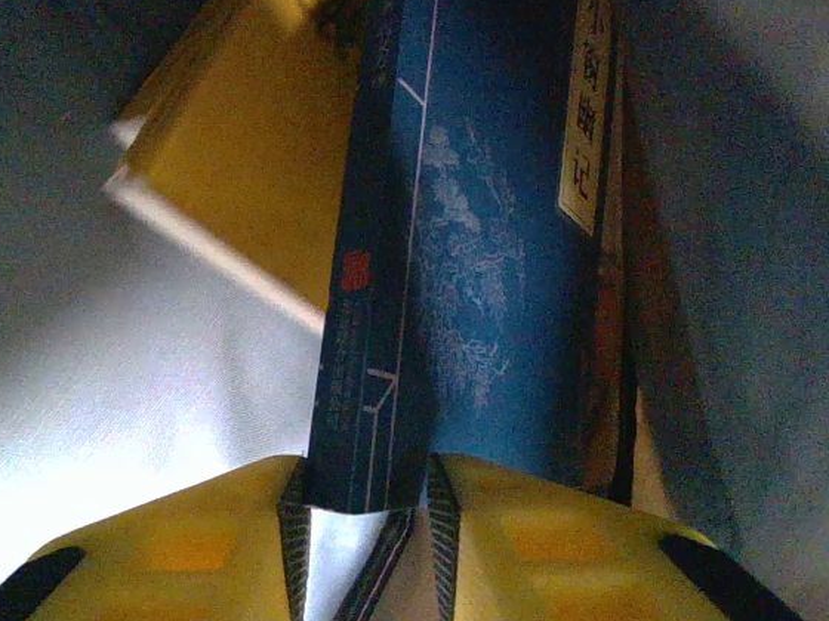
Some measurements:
- Name the horizontal side of the gripper, as seen in the picture, where the navy book at [474, 209] is.
- right
- Gripper needs clearance from the yellow book at [259, 164]. Right or left?
- right
- If the gripper has to reach the navy book at [474, 209], which way should it move vertically in the image, up or down?
- up
- Would the gripper's fingertips stop short of the navy book at [474, 209] on a forward move of 8 cm? (Y/N)
- N
